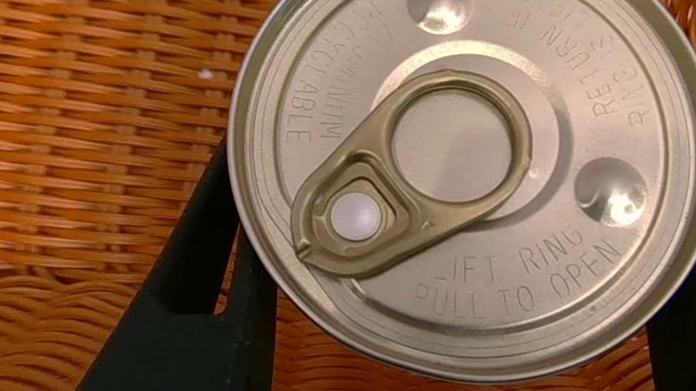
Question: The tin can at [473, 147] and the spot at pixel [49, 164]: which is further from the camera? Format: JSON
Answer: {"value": "spot at pixel [49, 164]"}

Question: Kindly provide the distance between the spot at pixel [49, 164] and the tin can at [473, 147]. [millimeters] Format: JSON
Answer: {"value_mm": 151}

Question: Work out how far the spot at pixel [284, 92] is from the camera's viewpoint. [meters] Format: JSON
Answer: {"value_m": 0.099}

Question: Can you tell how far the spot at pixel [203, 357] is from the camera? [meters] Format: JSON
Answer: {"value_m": 0.086}

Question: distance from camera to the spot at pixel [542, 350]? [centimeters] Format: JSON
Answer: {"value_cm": 8.8}

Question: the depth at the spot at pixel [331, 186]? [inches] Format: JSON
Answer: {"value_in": 3.7}

